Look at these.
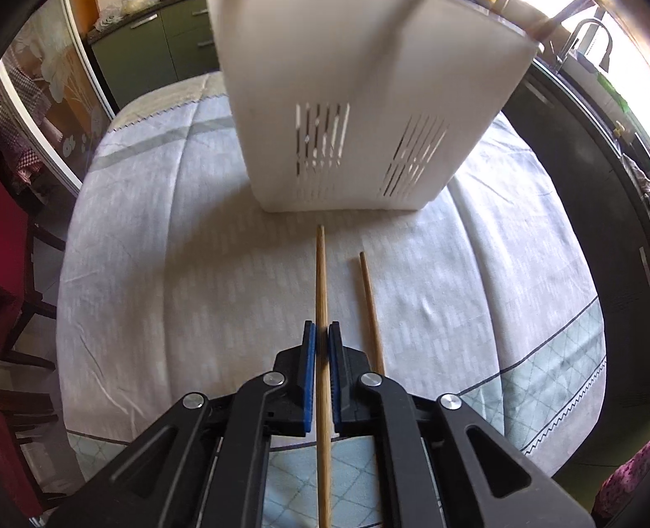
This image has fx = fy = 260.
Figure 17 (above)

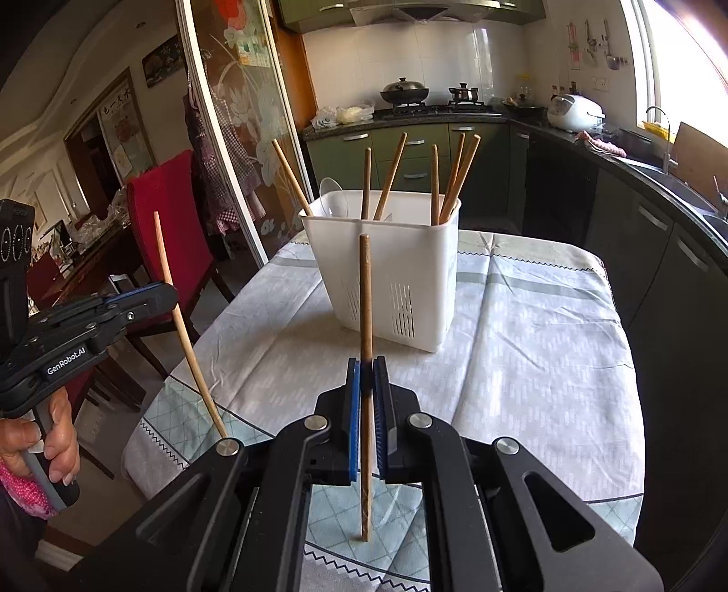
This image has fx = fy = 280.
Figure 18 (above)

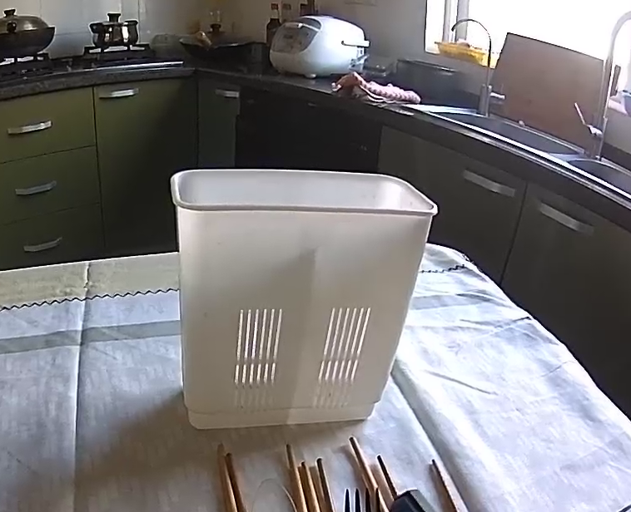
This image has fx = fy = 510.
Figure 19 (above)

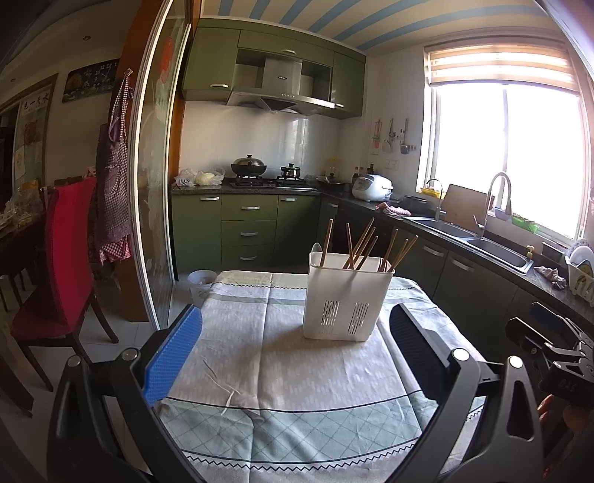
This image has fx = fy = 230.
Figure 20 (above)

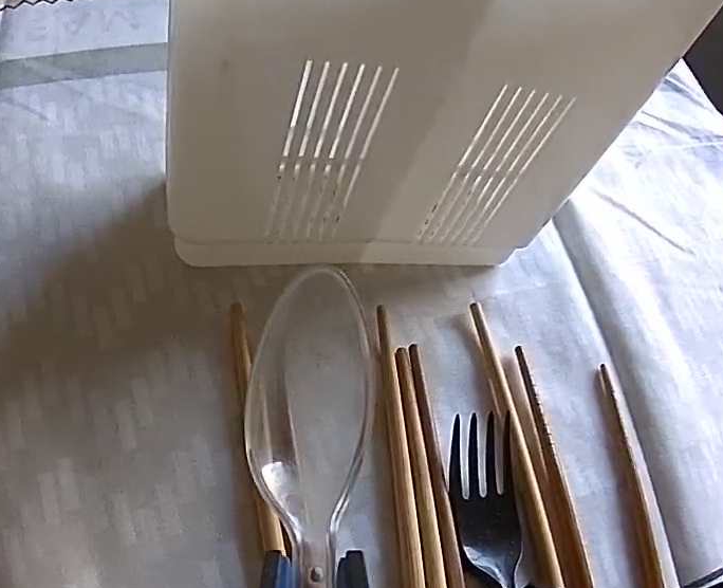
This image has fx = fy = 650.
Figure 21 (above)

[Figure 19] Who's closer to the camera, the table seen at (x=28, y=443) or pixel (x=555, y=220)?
the table seen at (x=28, y=443)
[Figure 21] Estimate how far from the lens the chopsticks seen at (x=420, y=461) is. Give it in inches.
8.2 inches
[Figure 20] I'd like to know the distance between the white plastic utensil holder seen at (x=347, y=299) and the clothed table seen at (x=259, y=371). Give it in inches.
7.5 inches
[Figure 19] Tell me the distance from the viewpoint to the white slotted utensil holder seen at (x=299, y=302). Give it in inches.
11.3 inches
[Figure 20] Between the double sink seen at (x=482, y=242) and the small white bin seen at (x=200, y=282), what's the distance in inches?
76.9 inches
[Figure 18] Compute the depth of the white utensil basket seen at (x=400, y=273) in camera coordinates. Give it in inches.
9.5 inches
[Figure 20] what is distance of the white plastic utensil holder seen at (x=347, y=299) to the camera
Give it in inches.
14.7 inches
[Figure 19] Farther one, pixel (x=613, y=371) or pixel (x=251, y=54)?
pixel (x=251, y=54)
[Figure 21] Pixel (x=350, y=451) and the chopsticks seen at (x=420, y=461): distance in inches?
3.0 inches
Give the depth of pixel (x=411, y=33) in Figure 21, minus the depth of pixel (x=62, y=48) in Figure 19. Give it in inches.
-68.9 inches
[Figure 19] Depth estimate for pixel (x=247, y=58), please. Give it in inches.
76.9 inches
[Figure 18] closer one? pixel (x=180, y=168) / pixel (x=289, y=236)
pixel (x=180, y=168)
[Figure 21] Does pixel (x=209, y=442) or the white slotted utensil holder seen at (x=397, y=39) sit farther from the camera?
pixel (x=209, y=442)
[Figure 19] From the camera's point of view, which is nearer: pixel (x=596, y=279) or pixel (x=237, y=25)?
pixel (x=596, y=279)
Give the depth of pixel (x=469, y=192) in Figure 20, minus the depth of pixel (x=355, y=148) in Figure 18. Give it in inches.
-13.1 inches
